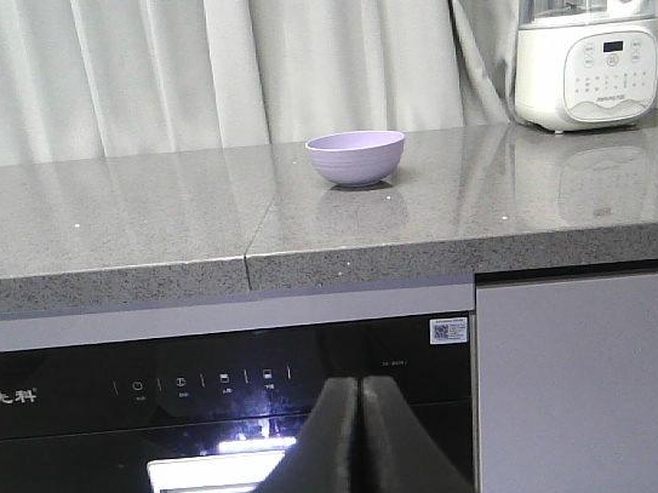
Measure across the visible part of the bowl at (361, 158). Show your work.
Physical span ≈ 11.5 cm
Edge pixels: (310, 158), (400, 158)
Apparent span = 400 - 310 = 90 px
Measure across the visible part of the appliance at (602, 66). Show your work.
Physical span ≈ 22.3 cm
Edge pixels: (516, 66), (657, 66)
Apparent span = 657 - 516 = 141 px
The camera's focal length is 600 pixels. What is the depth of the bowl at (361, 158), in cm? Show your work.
Distance from the camera = focal length · physical span / apparent span = 600 · 11.5 / 90 = 76.7 cm
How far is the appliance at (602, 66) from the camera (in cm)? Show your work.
Distance from the camera = focal length · physical span / apparent span = 600 · 22.3 / 141 = 94.9 cm
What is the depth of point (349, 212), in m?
0.691
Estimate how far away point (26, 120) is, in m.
1.185
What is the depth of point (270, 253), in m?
0.591
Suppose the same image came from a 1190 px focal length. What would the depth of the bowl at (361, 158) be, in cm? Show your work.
Distance from the camera = focal length · physical span / apparent span = 1190 · 11.5 / 90 = 152.1 cm
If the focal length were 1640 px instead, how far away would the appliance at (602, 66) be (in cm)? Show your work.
Distance from the camera = focal length · physical span / apparent span = 1640 · 22.3 / 141 = 259.4 cm
